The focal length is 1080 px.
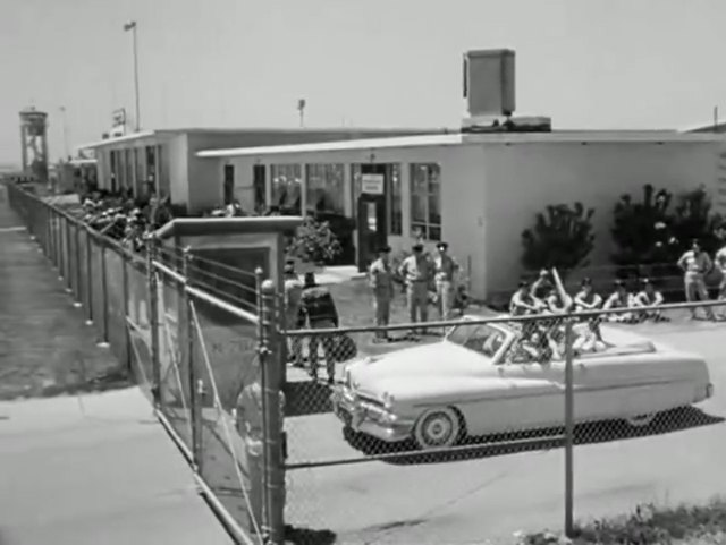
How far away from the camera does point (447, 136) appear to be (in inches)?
909

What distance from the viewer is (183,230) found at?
1105 centimetres

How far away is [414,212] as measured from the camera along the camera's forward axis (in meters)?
26.8

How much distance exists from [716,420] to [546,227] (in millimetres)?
11638

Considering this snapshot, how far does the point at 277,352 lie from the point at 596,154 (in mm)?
19037

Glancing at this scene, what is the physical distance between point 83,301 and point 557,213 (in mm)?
10031

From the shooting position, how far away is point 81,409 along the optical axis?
38.6 feet

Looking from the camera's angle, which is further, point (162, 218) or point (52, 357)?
point (162, 218)

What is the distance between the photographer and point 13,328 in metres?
18.1

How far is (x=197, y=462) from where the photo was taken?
8789 millimetres

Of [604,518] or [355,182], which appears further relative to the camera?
[355,182]

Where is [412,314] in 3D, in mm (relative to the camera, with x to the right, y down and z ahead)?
(858, 730, 18719)

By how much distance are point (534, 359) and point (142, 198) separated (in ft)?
143

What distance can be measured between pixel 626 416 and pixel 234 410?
14.4 feet

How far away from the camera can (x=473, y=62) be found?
28344 millimetres

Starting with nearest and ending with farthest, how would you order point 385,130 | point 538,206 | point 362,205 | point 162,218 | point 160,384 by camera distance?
point 160,384 < point 538,206 < point 362,205 < point 162,218 < point 385,130

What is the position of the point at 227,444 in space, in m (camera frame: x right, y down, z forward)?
(-1.02, 1.30, 8.13)

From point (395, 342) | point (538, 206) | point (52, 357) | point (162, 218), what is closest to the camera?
point (52, 357)

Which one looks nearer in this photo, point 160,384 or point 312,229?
point 160,384

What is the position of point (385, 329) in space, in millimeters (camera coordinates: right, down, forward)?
(145, 371, 7031)

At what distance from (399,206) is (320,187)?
26.2 ft

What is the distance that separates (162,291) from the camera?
10.7m

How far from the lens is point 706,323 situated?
19.7 m
